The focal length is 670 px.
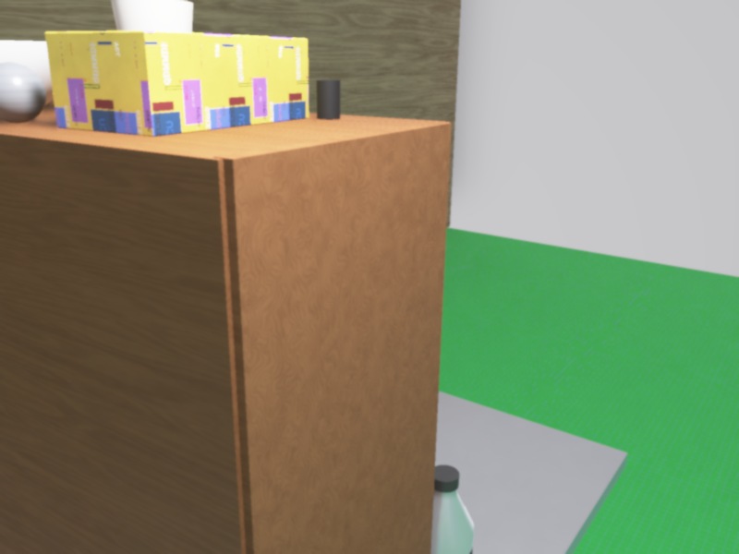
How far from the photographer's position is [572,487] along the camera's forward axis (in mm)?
1010

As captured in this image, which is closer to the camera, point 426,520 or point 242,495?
point 242,495

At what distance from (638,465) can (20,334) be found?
2.381 meters

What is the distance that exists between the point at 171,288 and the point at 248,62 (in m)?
0.194

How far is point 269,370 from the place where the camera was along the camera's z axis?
1.254 ft

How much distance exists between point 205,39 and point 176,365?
0.214 m

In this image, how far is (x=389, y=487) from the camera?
54.5 centimetres

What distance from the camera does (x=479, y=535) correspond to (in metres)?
0.908

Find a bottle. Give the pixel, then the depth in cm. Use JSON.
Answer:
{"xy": [450, 515], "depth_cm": 68.2}

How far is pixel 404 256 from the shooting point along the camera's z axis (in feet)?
1.625

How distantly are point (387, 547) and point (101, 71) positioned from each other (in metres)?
0.426

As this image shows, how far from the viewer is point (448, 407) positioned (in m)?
1.239

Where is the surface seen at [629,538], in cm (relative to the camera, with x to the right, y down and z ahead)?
(79.7, 80.3, 204.7)

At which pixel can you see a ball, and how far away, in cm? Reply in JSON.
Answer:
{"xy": [20, 93], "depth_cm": 46.8}

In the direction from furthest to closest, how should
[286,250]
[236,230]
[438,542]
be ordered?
[438,542], [286,250], [236,230]

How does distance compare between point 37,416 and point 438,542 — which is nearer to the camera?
point 37,416

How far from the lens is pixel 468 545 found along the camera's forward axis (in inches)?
27.21

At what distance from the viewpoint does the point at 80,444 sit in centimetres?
47.2

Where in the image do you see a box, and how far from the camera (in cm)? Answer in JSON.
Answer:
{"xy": [175, 80], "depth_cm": 42.3}

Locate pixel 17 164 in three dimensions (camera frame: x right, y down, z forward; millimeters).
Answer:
(-224, -71, 425)

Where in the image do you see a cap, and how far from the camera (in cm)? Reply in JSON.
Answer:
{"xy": [328, 99], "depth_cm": 53.8}
